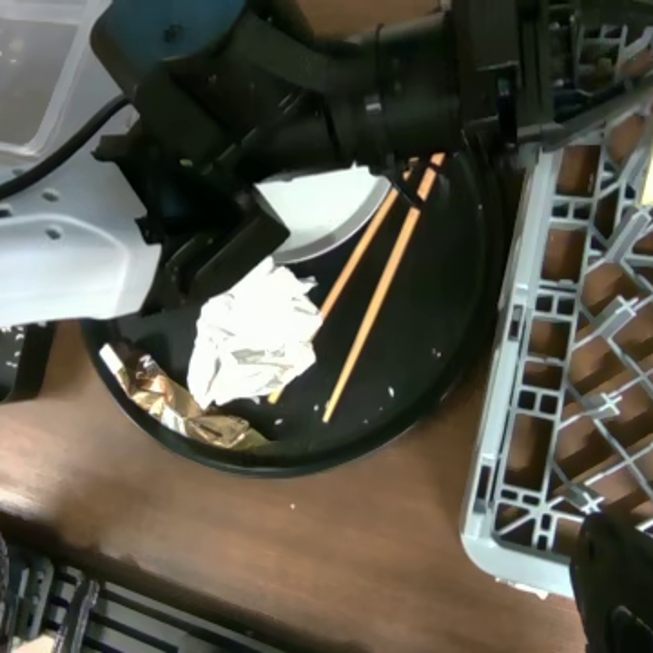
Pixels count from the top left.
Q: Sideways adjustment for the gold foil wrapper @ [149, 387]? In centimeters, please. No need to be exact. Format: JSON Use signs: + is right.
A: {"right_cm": -11}
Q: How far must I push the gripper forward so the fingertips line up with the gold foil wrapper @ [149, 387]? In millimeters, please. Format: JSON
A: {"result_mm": 344}
